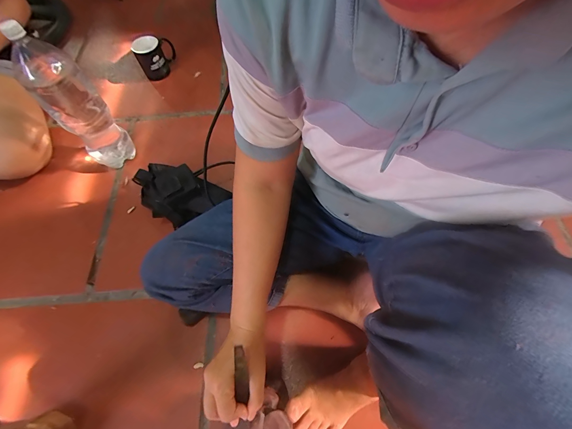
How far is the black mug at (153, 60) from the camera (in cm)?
86.7
